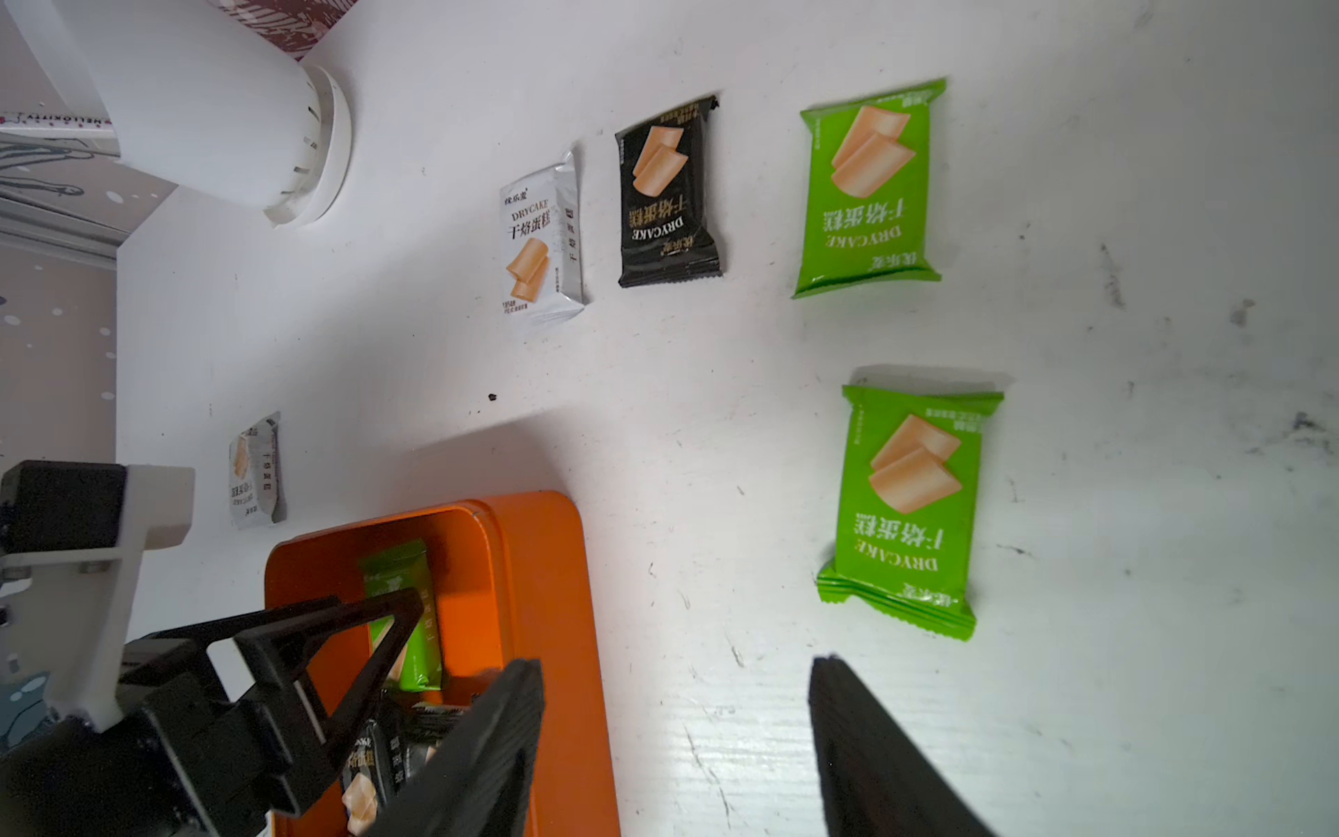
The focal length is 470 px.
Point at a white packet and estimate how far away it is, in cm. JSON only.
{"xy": [541, 234], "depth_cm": 25.3}
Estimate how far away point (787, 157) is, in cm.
21.1
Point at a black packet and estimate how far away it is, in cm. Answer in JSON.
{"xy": [667, 239], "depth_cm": 21.9}
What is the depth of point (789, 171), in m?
0.211
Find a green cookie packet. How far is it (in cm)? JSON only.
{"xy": [872, 134], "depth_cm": 18.2}
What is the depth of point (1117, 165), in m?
0.161
